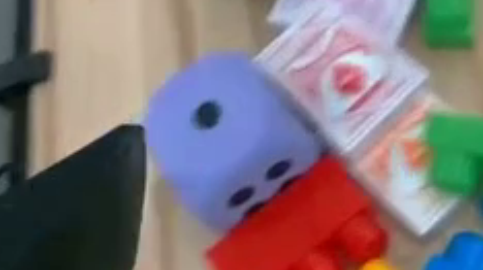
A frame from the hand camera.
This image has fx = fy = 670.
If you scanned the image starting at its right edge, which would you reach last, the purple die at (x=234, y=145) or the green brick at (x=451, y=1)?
the purple die
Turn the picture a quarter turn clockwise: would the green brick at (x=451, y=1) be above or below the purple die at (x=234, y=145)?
below
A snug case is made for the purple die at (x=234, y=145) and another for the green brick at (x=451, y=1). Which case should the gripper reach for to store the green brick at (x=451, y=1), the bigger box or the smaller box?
the smaller box
